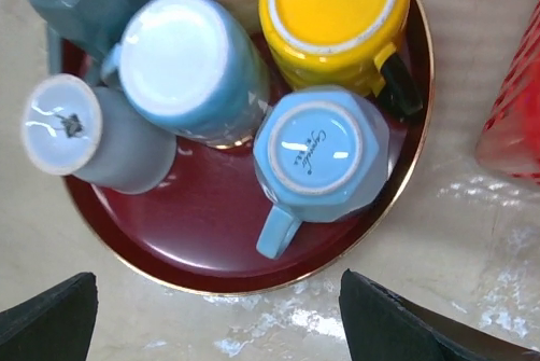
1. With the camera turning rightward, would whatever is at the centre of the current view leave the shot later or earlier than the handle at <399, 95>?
earlier
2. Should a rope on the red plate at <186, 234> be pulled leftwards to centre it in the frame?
no
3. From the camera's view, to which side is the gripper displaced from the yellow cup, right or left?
left
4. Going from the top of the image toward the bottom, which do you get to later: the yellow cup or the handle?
the handle
